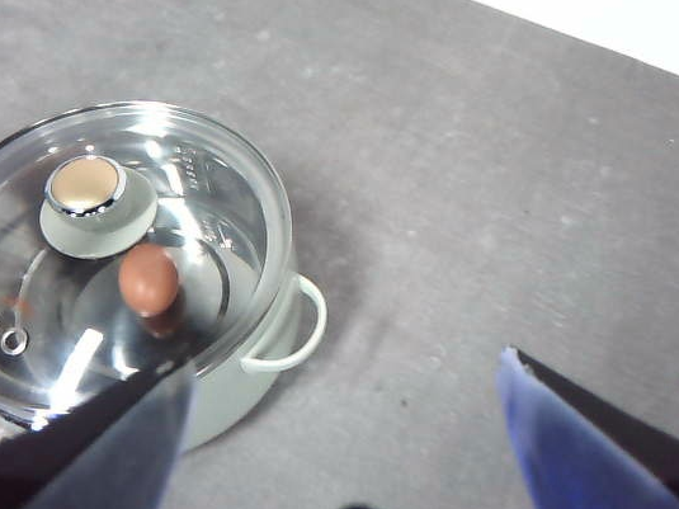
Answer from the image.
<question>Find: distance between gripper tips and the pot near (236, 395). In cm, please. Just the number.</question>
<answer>28.0</answer>
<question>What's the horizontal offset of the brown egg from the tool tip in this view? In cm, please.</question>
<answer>left 14.8</answer>
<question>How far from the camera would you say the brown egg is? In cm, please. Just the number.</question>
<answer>42.3</answer>
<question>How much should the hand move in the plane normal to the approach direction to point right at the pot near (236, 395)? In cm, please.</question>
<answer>left 7.6 / down 16.3</answer>
